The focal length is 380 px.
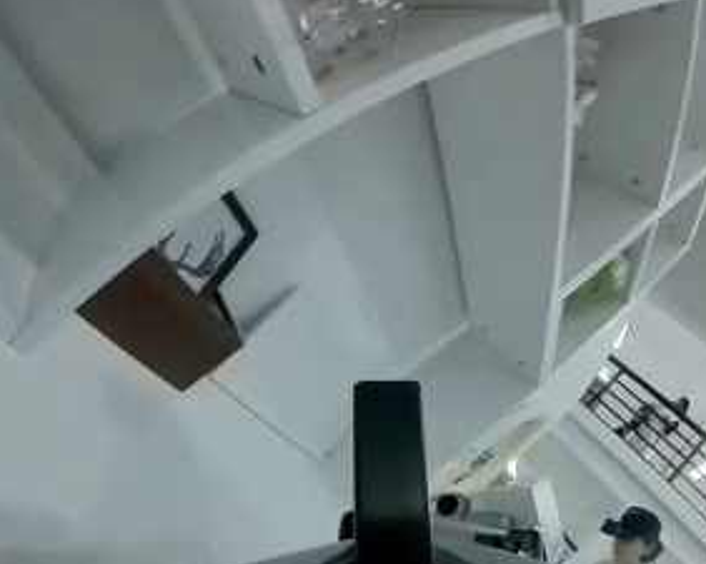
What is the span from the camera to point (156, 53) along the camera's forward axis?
0.364m

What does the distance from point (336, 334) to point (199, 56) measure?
49.4cm

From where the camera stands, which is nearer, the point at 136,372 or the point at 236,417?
the point at 136,372

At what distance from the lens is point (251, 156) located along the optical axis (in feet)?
0.776

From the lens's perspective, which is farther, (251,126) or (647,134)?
(647,134)

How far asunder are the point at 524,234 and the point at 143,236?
49.4 cm

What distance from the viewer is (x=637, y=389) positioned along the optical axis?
3.700 metres

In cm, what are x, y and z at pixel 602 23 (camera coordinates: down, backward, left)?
(-44.5, -50.5, -39.5)

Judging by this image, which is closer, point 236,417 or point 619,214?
point 236,417

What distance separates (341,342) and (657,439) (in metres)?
4.655

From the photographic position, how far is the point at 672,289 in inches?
142.11

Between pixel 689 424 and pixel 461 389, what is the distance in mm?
4371

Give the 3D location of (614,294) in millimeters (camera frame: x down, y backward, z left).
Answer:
(13, -803, -634)

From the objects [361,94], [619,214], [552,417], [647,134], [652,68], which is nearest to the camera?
[361,94]

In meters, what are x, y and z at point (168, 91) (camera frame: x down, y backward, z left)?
(-0.214, -0.390, 0.203)

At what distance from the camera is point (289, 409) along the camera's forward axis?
686 millimetres

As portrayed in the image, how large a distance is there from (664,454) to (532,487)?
479.0 centimetres

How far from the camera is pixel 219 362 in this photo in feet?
1.390

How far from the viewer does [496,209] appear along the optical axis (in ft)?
1.845

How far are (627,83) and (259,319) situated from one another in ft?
2.410

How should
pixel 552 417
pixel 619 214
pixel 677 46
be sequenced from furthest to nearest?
pixel 552 417
pixel 619 214
pixel 677 46

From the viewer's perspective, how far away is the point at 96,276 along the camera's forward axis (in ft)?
0.721

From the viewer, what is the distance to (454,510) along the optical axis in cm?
24.8
